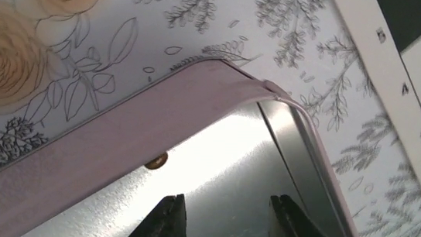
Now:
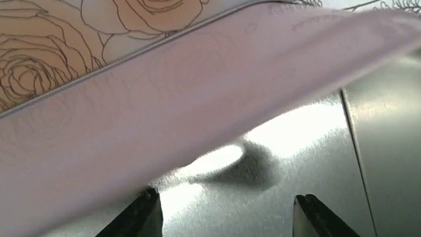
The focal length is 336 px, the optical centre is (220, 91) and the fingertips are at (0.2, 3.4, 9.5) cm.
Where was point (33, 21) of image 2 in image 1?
out of view
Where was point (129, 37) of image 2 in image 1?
[52, 20]
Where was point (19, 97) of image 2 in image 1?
out of view
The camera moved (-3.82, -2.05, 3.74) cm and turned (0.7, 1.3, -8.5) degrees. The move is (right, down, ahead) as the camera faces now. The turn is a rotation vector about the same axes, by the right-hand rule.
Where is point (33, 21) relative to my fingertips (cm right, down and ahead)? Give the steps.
In image 1: out of view, so can't triangulate
Depth ≈ 8.0 cm
Right of the camera = (x - centre x) × depth / focal length = (33 - 220) × 8.0 / 336 = -4.5 cm
Down from the camera = (y - centre y) × depth / focal length = (21 - 91) × 8.0 / 336 = -1.7 cm
Offset = (right, down, depth) - fingertips = (-4.5, -1.7, 8.0) - (0.2, 3.4, 9.5) = (-4.7, -5.1, -1.5) cm
Between the fingers? no
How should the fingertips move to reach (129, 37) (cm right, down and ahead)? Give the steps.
In image 1: (52, 20)
Lens distortion: small
Without the rotation = (52, 20) rotated by (-0.7, -1.3, 8.5) degrees = (55, -1)
Shift in x = 55 - 129 = -74 px
Pixels from centre = 55 - 220 = -165 px
Depth = (focal length × move right - pixels from centre × move ahead) / shift = (336 × (-3.82) - (-165) × 3.74) / (-74) = (-1283.52 - (-617.1)) / (-74) = -666.42 / (-74) = 9.0 cm
Right of the camera = (x - centre x) × depth / focal length = (129 - 220) × 9.0 / 336 = -2.4 cm
Down from the camera = (y - centre y) × depth / focal length = (37 - 91) × 9.0 / 336 = -1.4 cm
Offset = (right, down, depth) - fingertips = (-2.4, -1.4, 9.0) - (0.2, 3.4, 9.5) = (-2.6, -4.8, -0.5) cm
Between the fingers? no
